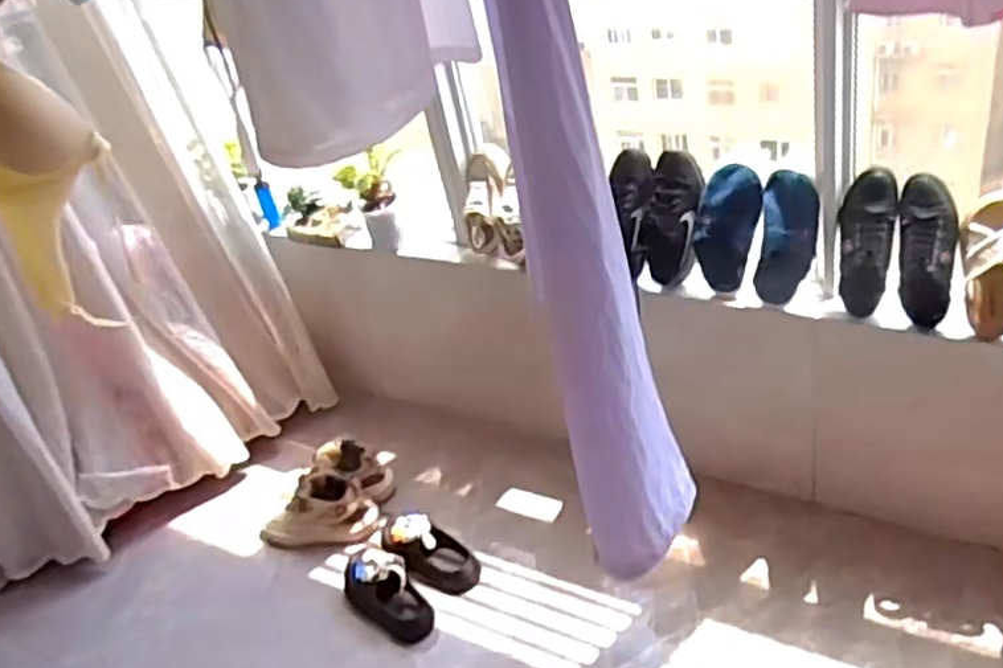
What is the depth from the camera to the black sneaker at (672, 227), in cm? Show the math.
Edge pixels: (682, 151), (662, 288)
Actual span across the line of sight ≈ 27.4 cm
Apparent span = √((682 - 662)² + (288 - 151)²) = 138 px
Focal length ≈ 820 px
Depth = focal length · actual span / apparent span = 820 · 27.4 / 138 = 162.8 cm
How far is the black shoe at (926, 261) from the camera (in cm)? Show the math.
Edge pixels: (931, 174), (928, 331)
Actual span across the line of sight ≈ 27.5 cm
Apparent span = √((931 - 928)² + (331 - 174)²) = 157 px
Depth = focal length · actual span / apparent span = 820 · 27.5 / 157 = 143.6 cm
